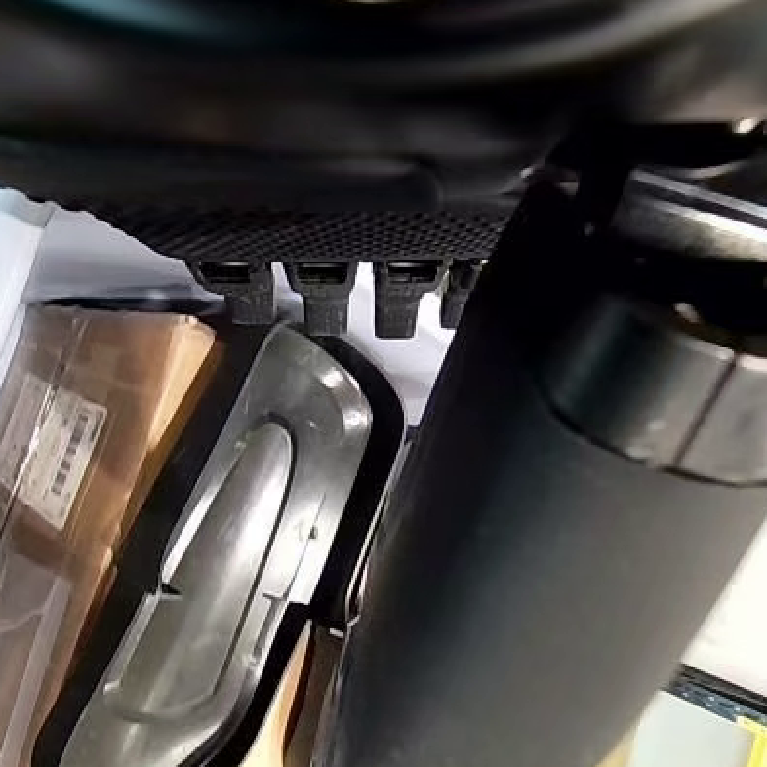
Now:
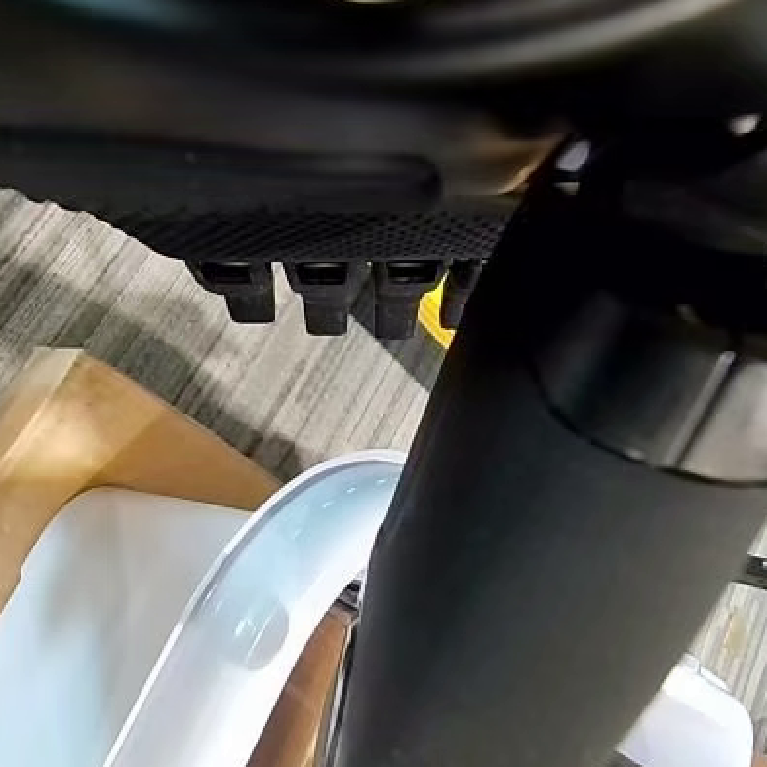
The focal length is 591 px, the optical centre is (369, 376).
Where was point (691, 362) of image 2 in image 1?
on the gripper
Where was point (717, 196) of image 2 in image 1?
on the gripper
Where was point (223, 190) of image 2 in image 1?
on the gripper
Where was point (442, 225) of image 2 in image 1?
on the gripper
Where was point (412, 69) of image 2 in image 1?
on the gripper
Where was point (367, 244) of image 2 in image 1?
on the gripper
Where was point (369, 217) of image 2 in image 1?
on the gripper
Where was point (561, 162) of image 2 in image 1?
on the gripper
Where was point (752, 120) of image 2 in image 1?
on the gripper
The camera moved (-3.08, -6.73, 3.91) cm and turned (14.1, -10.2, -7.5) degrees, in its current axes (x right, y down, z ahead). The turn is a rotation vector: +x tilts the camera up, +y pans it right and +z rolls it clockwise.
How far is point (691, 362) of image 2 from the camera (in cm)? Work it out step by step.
Match in image 1: it moves with the camera, so can't triangulate
Depth ~ 6.5 cm
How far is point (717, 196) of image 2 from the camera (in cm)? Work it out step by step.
Match in image 1: it moves with the camera, so can't triangulate
Depth ~ 6.5 cm
